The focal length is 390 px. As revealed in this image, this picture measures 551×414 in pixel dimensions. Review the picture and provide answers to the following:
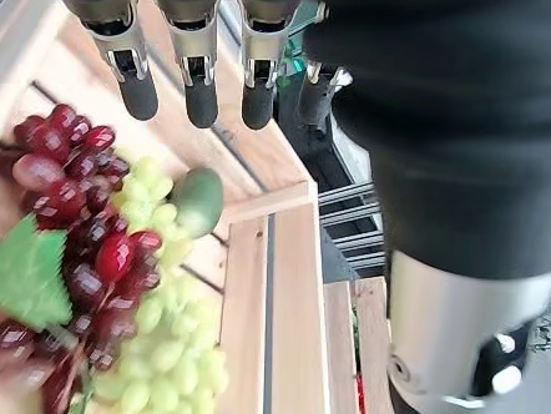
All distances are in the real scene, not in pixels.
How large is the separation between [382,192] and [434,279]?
1.8cm

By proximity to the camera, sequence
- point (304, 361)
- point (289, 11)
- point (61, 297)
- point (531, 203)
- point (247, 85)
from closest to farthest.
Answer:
1. point (531, 203)
2. point (289, 11)
3. point (247, 85)
4. point (61, 297)
5. point (304, 361)

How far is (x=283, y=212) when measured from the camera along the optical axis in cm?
46.0

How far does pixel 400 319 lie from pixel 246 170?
0.368 meters

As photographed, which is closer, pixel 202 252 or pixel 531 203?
pixel 531 203

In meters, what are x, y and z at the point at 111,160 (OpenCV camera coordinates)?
(-0.121, -0.034, 0.284)

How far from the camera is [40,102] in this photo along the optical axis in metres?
0.288

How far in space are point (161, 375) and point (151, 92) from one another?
0.198m

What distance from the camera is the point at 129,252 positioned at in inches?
9.73

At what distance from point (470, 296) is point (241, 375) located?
33.7 cm

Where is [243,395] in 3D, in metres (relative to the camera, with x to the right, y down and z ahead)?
(-0.030, 0.178, 0.351)

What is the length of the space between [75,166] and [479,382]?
0.254 metres

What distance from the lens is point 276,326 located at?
385mm

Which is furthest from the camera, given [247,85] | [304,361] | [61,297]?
[304,361]

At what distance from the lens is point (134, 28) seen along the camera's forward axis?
0.129 m

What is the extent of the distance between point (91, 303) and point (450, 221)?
0.221 metres

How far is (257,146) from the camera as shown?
0.416 metres

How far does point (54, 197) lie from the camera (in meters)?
0.237

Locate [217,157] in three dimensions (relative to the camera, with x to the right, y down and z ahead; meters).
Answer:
(-0.063, -0.052, 0.421)

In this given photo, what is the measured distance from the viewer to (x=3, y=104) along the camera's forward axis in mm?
163

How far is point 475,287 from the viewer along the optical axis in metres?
0.068

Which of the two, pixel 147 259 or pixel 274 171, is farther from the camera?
pixel 274 171

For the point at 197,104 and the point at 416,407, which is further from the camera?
the point at 197,104
